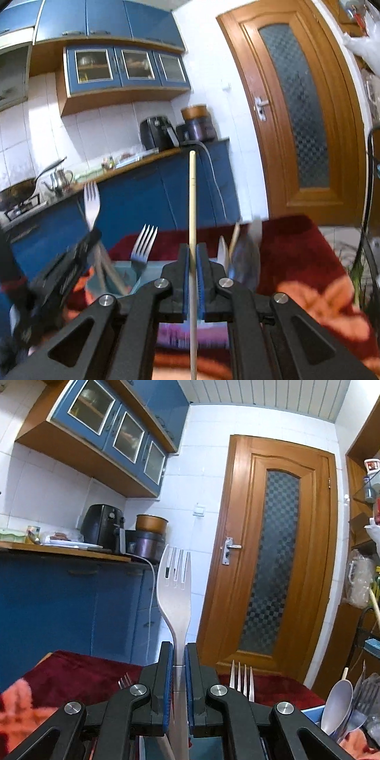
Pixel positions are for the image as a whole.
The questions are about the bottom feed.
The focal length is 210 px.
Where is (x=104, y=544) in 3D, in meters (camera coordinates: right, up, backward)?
(-0.444, 0.144, -1.060)

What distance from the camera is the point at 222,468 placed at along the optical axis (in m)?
1.47

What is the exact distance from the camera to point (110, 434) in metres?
0.91

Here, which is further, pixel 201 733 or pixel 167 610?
pixel 167 610

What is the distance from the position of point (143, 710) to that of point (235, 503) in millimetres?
1420

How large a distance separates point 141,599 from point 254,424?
1.63 metres

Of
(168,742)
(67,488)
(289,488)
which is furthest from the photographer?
(289,488)

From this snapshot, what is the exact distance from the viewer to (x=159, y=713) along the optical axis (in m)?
0.07

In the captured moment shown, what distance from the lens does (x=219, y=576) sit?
135.6cm

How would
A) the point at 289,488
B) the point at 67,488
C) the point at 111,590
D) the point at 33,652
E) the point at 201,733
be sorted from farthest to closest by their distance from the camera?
1. the point at 289,488
2. the point at 67,488
3. the point at 111,590
4. the point at 33,652
5. the point at 201,733

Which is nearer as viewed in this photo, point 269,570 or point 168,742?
point 168,742

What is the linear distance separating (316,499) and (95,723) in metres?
1.64

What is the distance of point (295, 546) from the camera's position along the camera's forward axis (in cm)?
129.5

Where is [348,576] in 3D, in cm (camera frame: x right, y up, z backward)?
(95.1, -1.4, -101.5)

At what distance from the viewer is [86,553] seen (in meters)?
0.66

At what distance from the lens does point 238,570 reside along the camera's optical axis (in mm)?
1343

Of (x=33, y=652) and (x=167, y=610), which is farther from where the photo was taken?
(x=33, y=652)

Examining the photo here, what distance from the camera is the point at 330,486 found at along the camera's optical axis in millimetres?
1245

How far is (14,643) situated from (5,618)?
0.283 ft

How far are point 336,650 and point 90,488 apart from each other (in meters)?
1.86

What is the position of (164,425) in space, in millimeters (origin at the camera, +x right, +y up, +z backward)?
(-165, 1035, -1259)

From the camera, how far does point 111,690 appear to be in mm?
273

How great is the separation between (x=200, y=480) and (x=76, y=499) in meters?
0.90
